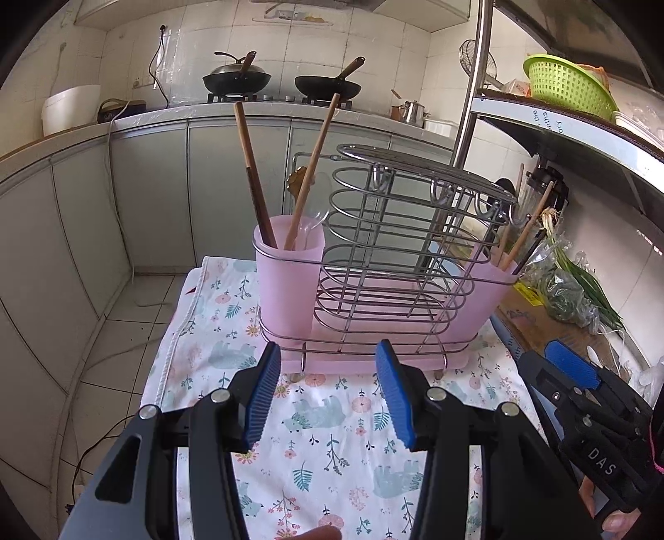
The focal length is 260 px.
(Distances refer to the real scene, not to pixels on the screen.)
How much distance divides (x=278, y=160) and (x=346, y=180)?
0.934 ft

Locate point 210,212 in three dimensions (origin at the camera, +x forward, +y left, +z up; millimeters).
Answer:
(938, 489, 287)

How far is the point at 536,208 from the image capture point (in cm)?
20.5

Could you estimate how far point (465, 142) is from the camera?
0.48 m

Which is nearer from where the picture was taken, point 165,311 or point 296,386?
point 296,386

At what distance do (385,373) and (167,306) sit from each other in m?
1.10

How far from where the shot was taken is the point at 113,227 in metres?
0.80

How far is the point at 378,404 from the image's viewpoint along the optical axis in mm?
261

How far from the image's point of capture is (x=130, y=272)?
988 millimetres

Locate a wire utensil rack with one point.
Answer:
(399, 249)

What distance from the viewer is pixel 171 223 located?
0.92m

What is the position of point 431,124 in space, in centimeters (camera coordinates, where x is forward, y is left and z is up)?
(101.1, -50.4, 77.9)

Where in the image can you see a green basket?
[565, 87]

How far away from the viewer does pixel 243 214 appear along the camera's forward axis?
3.206 ft

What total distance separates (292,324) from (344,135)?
33.67 inches

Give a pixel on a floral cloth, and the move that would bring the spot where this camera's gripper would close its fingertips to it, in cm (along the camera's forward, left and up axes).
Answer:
(332, 436), offset (9.6, -0.3, -12.2)

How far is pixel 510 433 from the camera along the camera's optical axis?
0.173ft

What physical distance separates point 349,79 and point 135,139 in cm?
115.4

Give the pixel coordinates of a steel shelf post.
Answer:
[473, 83]

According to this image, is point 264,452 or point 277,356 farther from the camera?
point 264,452

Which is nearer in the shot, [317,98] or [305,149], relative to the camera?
[305,149]
